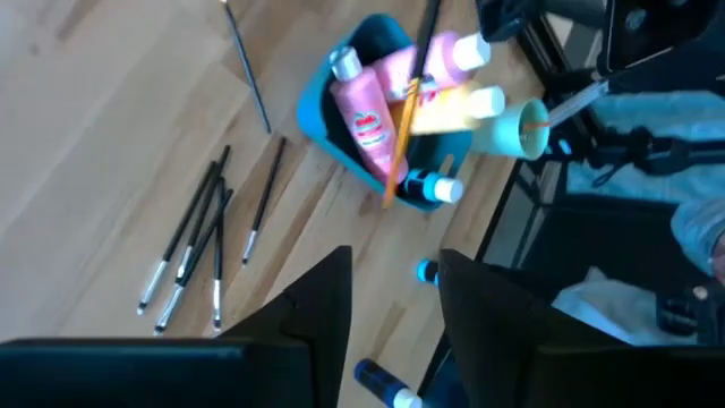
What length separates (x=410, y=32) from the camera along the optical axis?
1.614ft

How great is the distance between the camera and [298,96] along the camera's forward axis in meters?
0.41

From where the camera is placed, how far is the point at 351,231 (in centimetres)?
46.7

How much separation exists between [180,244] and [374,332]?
0.928 ft

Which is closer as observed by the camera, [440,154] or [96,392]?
[96,392]

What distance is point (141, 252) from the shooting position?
32.7cm

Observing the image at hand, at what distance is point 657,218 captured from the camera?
1.90 metres

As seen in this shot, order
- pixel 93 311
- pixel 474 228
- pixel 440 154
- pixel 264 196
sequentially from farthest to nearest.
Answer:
1. pixel 474 228
2. pixel 440 154
3. pixel 264 196
4. pixel 93 311

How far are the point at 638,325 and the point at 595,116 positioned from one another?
1.483 ft

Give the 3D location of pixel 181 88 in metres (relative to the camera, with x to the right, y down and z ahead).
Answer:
(-0.168, -0.108, 0.335)

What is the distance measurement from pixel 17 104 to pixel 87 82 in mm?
48

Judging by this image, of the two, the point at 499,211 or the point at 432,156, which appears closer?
the point at 432,156

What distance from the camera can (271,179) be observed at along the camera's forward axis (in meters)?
0.39

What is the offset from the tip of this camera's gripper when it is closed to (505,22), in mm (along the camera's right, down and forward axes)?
(75, -131, 111)

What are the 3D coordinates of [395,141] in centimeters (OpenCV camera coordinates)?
(3.5, -7.4, 41.4)

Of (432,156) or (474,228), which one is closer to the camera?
(432,156)

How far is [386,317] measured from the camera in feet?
1.70

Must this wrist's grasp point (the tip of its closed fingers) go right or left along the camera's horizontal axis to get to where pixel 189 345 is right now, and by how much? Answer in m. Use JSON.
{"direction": "left", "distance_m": 0.027}

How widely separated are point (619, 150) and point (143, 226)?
2.913ft

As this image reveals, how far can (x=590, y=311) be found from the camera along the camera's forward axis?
78.3cm

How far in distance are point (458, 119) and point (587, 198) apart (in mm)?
2259

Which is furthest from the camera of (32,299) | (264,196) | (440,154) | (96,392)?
(440,154)

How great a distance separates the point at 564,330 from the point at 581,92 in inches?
28.53

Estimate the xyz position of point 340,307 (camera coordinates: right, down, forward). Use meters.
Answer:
(-0.005, 0.022, 0.080)

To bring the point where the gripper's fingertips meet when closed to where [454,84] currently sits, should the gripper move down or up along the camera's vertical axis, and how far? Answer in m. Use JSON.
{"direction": "up", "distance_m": 0.138}

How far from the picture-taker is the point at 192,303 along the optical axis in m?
0.36

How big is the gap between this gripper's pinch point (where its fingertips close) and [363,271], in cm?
38.0
